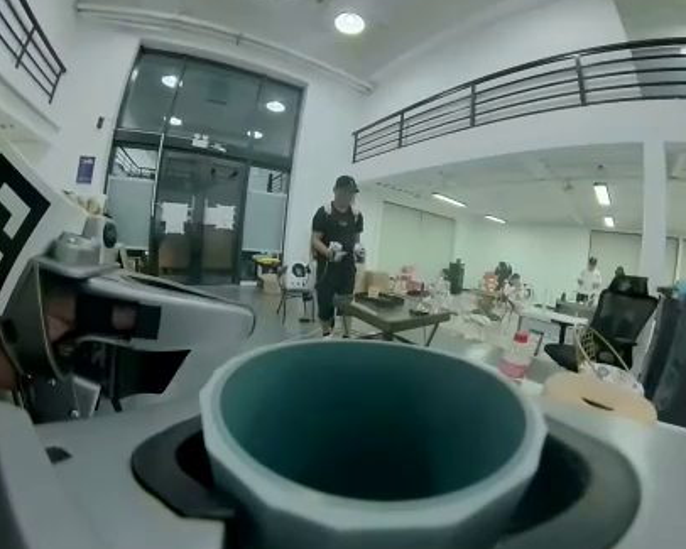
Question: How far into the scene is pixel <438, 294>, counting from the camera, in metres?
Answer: It's roughly 1.681 m from the lens.

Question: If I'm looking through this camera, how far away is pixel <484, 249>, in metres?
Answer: 5.904 m.

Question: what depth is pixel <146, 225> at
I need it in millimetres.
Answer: I'd say 4200 mm.

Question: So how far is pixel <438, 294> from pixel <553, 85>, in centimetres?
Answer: Roughly 301.9 cm.

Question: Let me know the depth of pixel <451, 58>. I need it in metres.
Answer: 3.325 m from the camera.

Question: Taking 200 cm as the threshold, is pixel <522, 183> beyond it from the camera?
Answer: Yes

